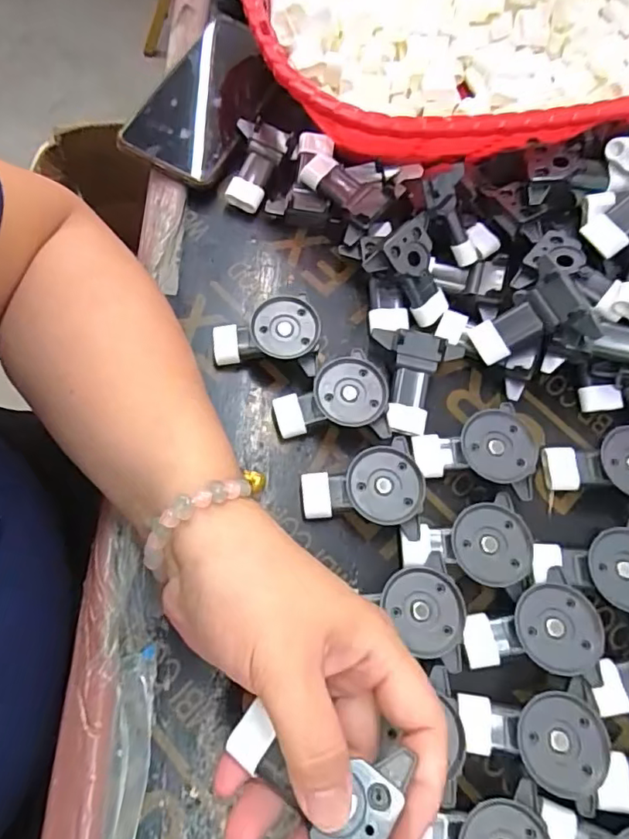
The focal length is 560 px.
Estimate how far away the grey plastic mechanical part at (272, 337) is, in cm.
35.9
